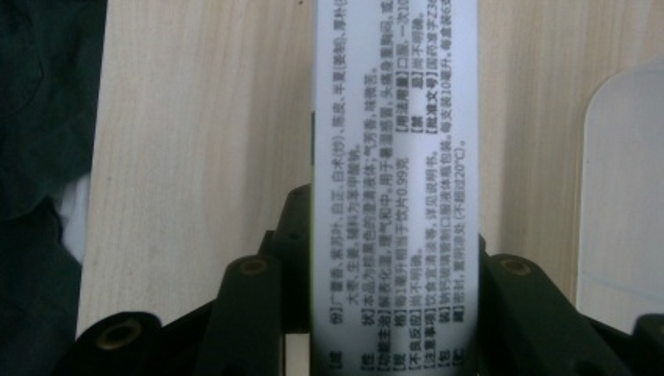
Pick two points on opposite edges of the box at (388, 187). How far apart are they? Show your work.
Real size ≈ 3.3 cm
Opposite edges: (312, 187), (478, 187)
Apparent size = 478 - 312 = 166 px
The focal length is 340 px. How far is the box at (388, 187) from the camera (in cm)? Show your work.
Distance = focal length × real size / apparent size = 340 × 3.3 / 166 = 6.8 cm
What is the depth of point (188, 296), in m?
0.143
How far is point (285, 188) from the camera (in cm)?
14.5
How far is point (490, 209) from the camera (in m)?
0.147
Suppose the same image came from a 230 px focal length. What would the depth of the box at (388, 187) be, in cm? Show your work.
Distance = focal length × real size / apparent size = 230 × 3.3 / 166 = 4.6 cm
